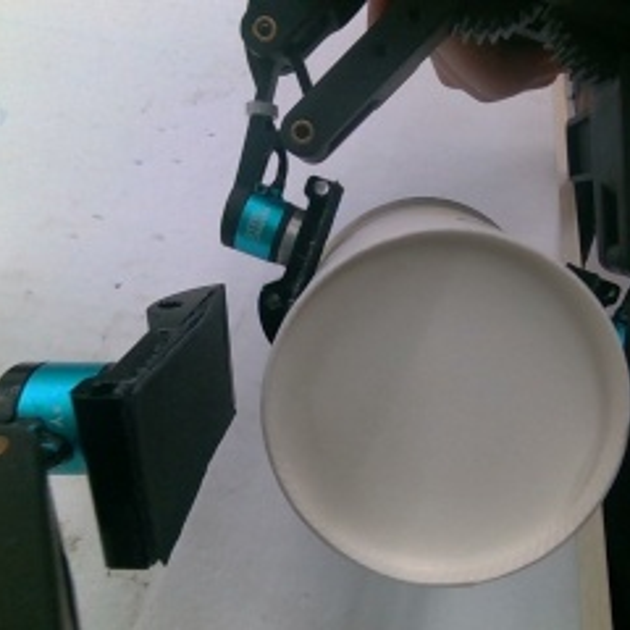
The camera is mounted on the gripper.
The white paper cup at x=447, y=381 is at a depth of 7.4 centimeters.
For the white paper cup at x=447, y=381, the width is 4.7 centimeters.
